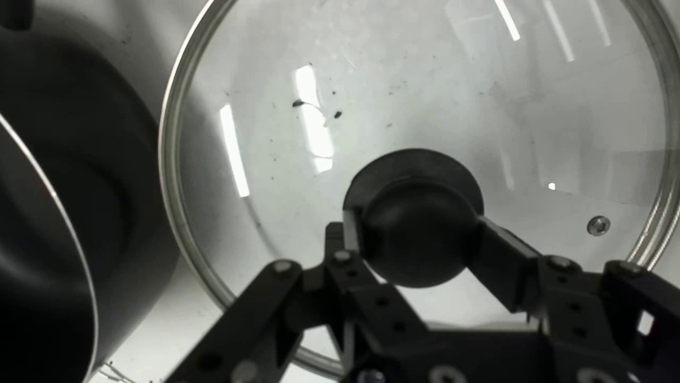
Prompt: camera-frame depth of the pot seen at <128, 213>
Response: around 199 mm

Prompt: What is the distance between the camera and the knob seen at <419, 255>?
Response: around 148 mm

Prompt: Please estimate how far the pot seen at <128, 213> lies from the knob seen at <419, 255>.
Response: around 148 mm

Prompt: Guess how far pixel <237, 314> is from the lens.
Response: around 98 mm

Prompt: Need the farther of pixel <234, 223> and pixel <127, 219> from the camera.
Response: pixel <234, 223>

